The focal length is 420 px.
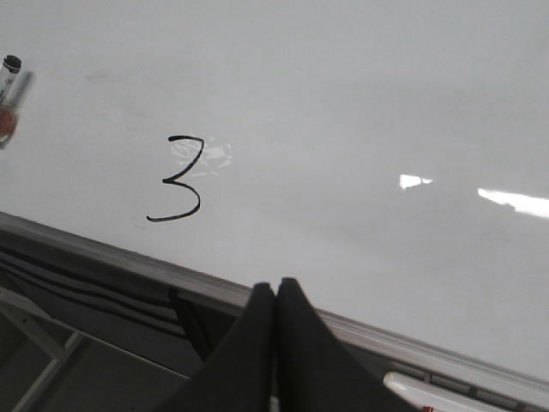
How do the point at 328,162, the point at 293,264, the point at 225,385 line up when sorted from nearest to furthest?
1. the point at 225,385
2. the point at 328,162
3. the point at 293,264

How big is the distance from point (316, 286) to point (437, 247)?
9.5 cm

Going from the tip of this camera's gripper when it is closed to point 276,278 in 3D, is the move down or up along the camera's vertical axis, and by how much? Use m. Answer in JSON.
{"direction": "down", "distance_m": 0.034}

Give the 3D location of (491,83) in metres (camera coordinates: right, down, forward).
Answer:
(0.131, -0.069, 0.260)

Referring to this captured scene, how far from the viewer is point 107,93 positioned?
38.6 centimetres

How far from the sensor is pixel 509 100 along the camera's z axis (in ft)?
0.845

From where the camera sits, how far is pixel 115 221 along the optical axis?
400 millimetres

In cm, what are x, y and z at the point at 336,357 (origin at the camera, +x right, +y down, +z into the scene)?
(1.1, 2.9, 7.7)

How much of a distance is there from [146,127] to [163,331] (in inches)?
13.28

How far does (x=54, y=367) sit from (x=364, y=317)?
1.155 metres

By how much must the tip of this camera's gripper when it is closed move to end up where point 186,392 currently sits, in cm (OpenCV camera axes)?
(-1.5, -0.1, -5.0)

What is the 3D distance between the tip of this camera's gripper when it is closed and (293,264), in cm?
21.7

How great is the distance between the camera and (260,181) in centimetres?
33.4

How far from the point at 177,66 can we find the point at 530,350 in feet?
1.092

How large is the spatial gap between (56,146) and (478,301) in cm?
39.6

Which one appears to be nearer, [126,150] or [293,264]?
[293,264]

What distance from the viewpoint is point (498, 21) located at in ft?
0.828

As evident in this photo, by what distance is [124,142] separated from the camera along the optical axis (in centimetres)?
38.5

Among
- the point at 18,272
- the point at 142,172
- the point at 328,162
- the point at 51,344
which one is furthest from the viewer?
the point at 51,344

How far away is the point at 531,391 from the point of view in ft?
0.901

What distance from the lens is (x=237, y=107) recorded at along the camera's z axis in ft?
1.091

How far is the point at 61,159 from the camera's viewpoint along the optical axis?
417 mm

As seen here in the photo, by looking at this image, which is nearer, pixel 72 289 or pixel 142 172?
pixel 142 172

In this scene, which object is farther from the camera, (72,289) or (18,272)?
(18,272)

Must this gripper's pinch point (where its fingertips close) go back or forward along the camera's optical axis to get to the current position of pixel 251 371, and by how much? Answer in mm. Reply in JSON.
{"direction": "back", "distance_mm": 45}

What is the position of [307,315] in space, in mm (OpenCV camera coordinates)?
(7, 26, 93)

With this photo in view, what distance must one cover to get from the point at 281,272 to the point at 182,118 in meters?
0.154
